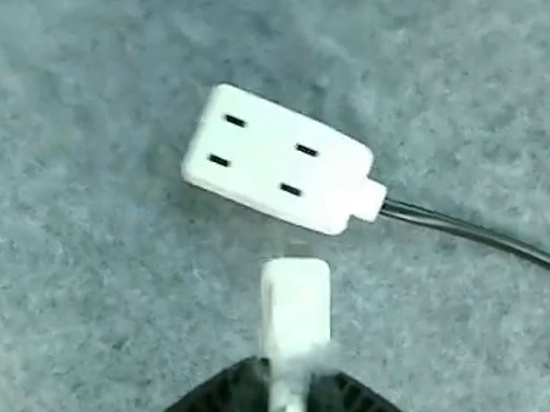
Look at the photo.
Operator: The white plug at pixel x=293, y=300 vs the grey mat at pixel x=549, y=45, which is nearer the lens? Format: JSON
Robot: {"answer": "white plug"}
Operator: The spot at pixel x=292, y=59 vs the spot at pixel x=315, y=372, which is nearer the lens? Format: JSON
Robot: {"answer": "spot at pixel x=315, y=372"}
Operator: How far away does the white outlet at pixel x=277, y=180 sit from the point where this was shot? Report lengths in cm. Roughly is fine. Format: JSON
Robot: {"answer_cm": 18}
